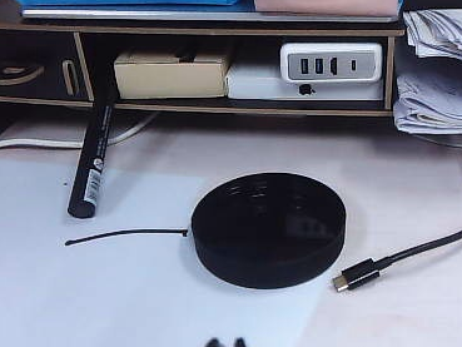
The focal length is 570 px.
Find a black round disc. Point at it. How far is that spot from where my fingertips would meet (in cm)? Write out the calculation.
Where the fingertips would meet: at (230, 346), depth ~ 9.6 cm
Black round disc: at (267, 229), depth ~ 37.1 cm
Ahead = object depth - fingertip depth = 37.1 - 9.6 = 27.5 cm
Right of the fingertips ~ -0.2 cm
Down from the fingertips ~ 3.2 cm
Straight-line distance = sqrt(ahead**2 + right**2 + down**2) = sqrt(27.5**2 + (-0.2)**2 + 3.2**2) = 27.7 cm
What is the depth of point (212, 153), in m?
0.478
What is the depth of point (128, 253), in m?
0.367
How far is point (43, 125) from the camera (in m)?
0.531
